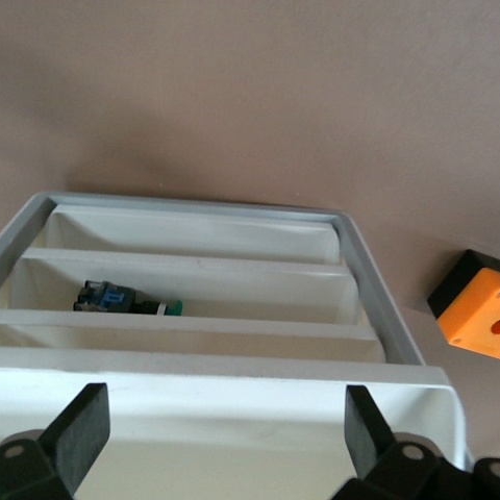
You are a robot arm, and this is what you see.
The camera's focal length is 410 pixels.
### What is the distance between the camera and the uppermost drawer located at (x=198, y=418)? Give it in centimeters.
19.5

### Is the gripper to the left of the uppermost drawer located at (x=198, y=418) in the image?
No

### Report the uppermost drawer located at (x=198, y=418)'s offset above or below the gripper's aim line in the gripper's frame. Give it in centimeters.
down 2.0

